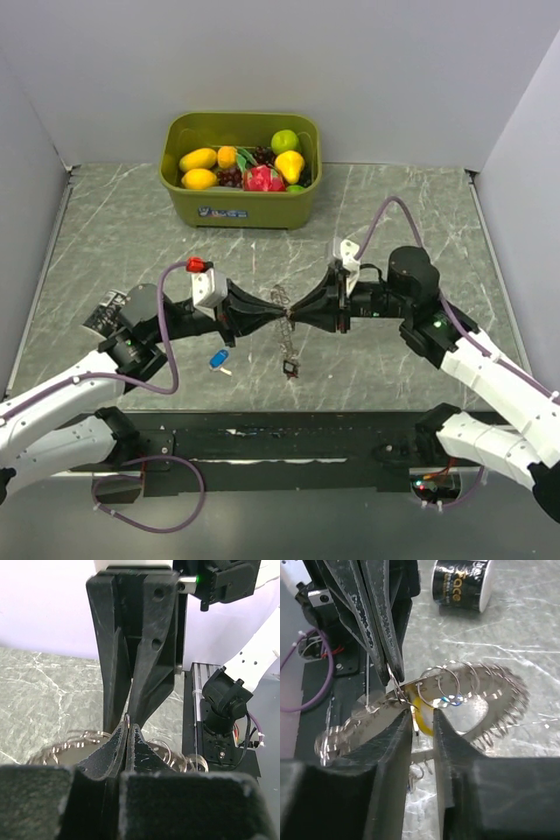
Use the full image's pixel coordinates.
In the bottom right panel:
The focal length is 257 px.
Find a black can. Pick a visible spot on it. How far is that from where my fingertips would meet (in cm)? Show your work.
Where the fingertips would meet: at (421, 714), depth ≈ 14.9 cm
Black can: at (462, 574), depth ≈ 47.1 cm
Ahead = object depth - fingertip depth = 47.1 - 14.9 = 32.2 cm
Right of the fingertips ≈ 6.4 cm
Down from the fingertips ≈ -21.8 cm
Total distance = √(ahead² + right² + down²) = √(32.2² + 6.4² + (-21.8)²) = 39.4 cm
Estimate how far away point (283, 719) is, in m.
0.46
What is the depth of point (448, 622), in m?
0.54
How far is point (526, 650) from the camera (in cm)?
47.6
